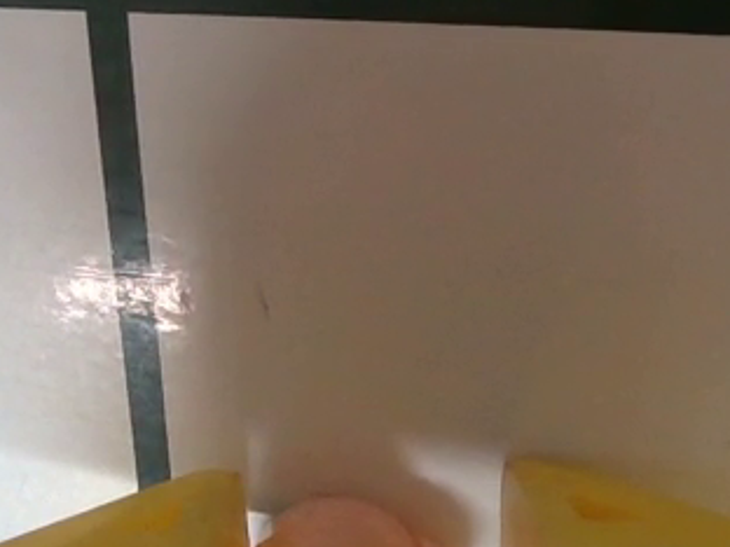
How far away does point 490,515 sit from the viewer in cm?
9.7

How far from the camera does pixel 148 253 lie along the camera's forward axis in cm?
9.0

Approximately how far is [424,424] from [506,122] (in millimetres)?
32

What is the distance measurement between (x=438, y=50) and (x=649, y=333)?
0.105 feet

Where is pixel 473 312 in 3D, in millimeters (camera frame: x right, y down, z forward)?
(10, 3, 86)

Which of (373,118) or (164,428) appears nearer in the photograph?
(373,118)

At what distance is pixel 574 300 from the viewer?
0.276ft

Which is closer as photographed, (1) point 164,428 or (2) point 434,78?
(2) point 434,78

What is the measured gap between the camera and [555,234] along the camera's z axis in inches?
3.20

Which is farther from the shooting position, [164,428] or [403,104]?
[164,428]

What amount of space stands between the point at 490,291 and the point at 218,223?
0.026 meters

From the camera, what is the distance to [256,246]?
8.7 centimetres

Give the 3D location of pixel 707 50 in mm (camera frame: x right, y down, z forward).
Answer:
(27, -18, 72)

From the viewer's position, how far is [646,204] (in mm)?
78

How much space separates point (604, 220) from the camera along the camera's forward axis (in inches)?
3.14

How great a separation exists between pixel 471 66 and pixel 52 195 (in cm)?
4.2

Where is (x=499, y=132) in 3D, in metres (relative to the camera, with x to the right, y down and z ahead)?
(0.011, -0.012, 0.078)

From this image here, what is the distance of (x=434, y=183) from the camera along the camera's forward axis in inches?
3.19

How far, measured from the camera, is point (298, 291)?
8.9cm

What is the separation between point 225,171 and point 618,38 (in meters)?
0.036

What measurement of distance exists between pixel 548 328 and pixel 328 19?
0.034 meters
